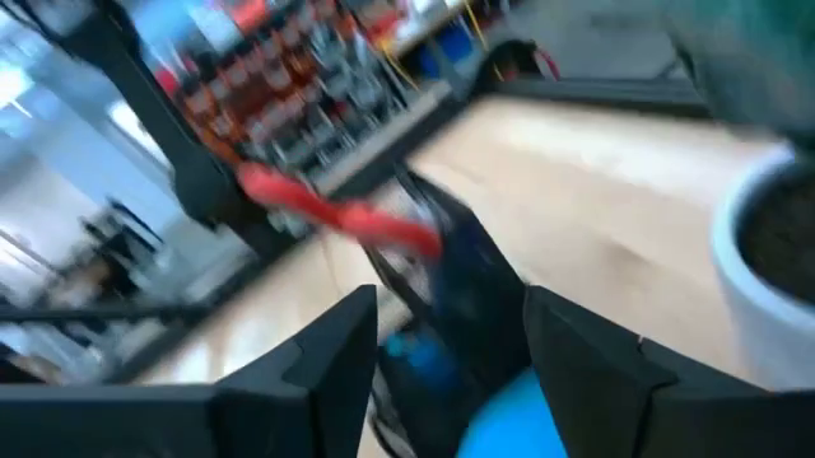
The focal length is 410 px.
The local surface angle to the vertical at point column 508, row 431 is 84°.
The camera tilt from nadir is 62°.
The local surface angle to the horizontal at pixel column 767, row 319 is 90°.
